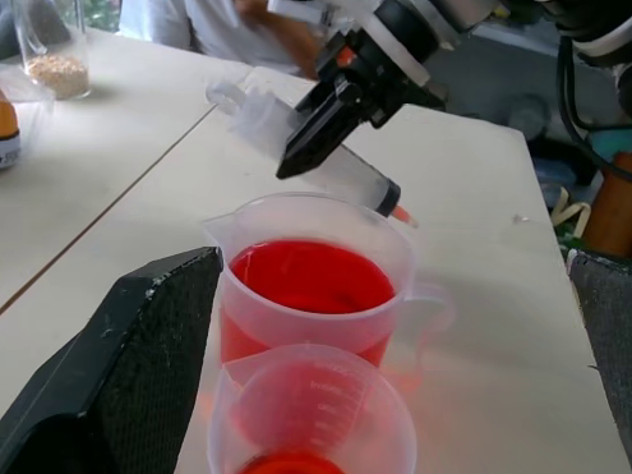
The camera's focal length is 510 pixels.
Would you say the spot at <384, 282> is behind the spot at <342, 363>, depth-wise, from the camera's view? Yes
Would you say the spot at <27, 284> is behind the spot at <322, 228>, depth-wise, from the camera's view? Yes
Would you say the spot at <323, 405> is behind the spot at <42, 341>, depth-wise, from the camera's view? No
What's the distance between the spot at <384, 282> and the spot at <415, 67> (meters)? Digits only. 0.130
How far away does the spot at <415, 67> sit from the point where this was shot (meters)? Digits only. 0.291
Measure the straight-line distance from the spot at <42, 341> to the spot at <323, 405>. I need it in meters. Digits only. 0.175
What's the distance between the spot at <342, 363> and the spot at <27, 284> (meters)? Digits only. 0.227
